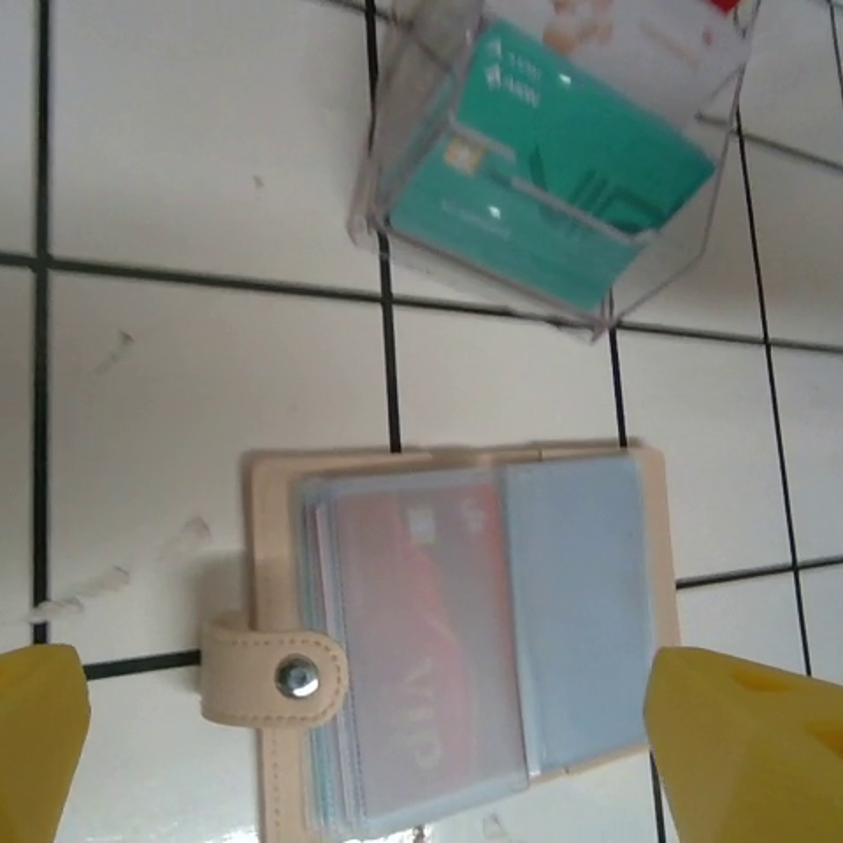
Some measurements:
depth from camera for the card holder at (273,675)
15.7 cm.
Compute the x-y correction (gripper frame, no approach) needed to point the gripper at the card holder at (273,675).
2.1 cm to the left and 4.8 cm down.
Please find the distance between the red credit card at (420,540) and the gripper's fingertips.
11.1 cm.
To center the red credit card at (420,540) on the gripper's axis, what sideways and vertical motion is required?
1.7 cm to the right and 4.8 cm down.
